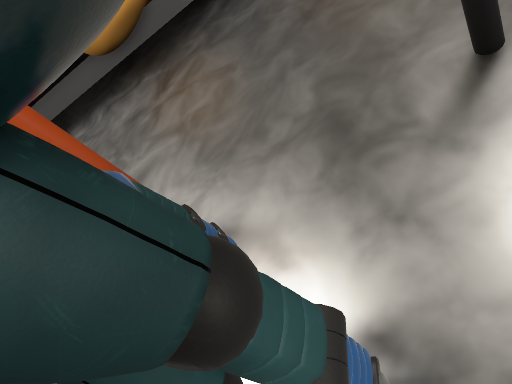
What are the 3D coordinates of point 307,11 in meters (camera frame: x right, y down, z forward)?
(0.060, -0.211, 0.456)

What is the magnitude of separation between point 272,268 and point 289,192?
6.6 cm

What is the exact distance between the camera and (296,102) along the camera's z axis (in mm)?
378

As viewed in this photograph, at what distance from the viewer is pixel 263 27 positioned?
1.637 feet

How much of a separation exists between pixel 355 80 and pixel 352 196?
122 millimetres

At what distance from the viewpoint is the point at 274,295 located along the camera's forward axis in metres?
0.071

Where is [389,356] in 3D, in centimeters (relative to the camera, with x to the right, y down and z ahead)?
(7.3, 9.0, 21.3)

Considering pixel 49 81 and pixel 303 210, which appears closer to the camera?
pixel 49 81

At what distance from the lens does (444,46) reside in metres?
0.306

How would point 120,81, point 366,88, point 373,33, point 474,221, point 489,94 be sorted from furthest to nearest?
point 120,81 > point 373,33 > point 366,88 > point 489,94 > point 474,221

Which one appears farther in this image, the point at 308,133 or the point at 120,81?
the point at 120,81

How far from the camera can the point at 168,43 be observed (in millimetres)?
670

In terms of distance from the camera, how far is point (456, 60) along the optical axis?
0.292m

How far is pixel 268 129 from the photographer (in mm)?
381

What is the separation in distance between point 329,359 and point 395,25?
34.8 cm

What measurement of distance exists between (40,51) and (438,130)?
0.280 meters

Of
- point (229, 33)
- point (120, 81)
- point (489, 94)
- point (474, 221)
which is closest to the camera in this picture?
point (474, 221)

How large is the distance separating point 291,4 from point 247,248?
1.094 ft

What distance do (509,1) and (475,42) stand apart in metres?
0.053

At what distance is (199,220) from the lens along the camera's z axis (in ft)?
0.576

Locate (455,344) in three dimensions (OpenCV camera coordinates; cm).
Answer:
(10.1, 7.8, 19.8)

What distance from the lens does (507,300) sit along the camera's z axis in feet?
0.640

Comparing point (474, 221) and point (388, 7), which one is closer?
point (474, 221)
